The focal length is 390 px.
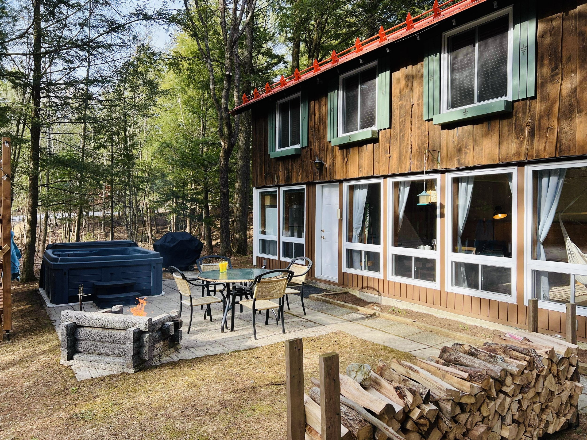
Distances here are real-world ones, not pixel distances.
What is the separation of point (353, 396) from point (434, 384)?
0.59m

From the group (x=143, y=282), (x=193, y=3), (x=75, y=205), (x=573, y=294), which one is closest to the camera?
(x=573, y=294)

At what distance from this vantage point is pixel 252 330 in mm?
5516

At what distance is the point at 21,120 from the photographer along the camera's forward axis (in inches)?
350

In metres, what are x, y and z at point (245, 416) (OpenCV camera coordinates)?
(-0.37, 1.54, 3.07)

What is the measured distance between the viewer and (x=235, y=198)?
15078mm

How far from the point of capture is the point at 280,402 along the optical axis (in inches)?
131

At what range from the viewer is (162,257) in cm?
1095

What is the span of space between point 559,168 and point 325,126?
455 centimetres

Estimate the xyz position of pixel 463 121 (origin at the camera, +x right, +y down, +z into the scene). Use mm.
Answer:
(2485, -1437, 5742)

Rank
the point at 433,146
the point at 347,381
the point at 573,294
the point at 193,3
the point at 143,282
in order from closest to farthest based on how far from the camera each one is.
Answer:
the point at 347,381
the point at 573,294
the point at 433,146
the point at 143,282
the point at 193,3

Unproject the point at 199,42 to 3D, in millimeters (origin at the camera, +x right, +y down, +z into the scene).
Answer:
(-3499, -6630, 14664)

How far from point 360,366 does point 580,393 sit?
214 cm

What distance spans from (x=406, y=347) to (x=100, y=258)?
18.6 ft

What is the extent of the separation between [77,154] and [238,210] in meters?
5.56

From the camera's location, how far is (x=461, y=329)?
17.9ft

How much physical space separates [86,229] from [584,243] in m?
26.2

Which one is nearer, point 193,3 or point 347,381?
point 347,381

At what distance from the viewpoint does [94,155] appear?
38.3 feet

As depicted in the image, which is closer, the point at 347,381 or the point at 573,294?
the point at 347,381

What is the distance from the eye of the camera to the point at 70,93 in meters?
9.22

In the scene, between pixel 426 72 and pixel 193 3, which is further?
pixel 193 3

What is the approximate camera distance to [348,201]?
26.0ft
